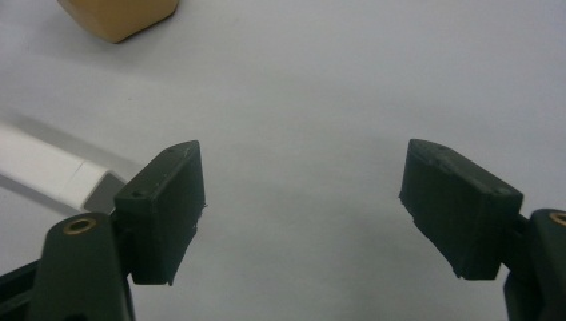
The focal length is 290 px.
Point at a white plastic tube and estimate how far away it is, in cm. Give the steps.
Location: (63, 177)
Opposite edges: (44, 193), (62, 152)
Apparent size = √((62 − 44)² + (193 − 152)²) = 45 px
Real size ≈ 1.8 cm
Distance from the camera = focal length × real size / apparent size = 290 × 1.8 / 45 = 11.6 cm
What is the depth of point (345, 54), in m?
0.17
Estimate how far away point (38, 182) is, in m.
0.12
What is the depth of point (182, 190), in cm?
8.1
